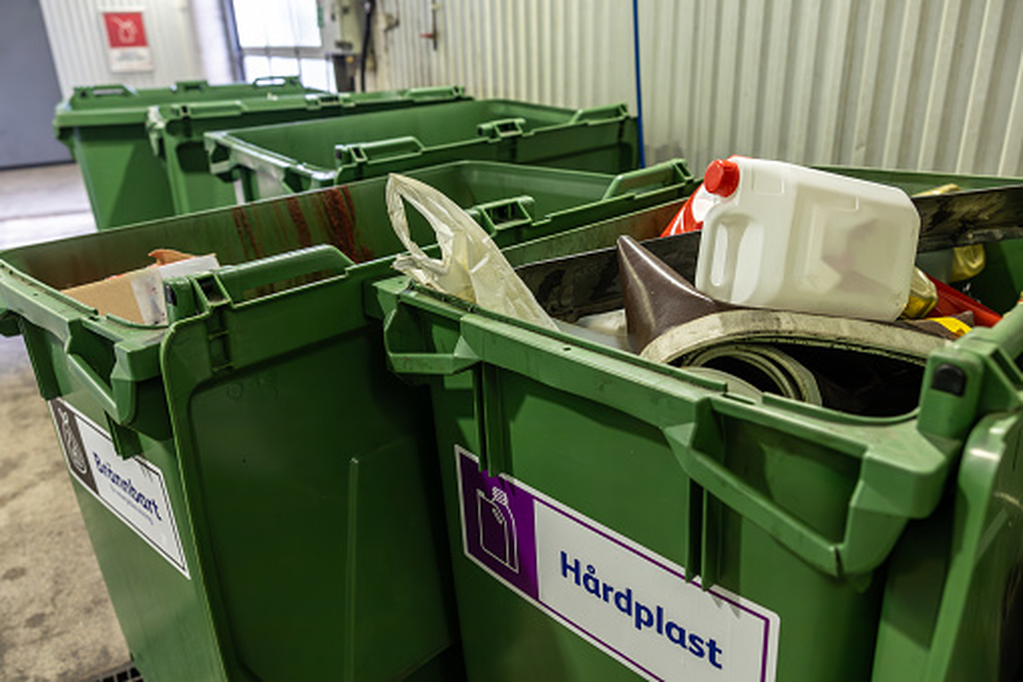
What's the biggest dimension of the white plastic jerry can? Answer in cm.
about 28 cm
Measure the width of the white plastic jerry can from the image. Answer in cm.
about 18 cm
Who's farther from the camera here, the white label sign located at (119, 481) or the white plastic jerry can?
the white label sign
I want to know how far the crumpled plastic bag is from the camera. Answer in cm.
about 146 cm
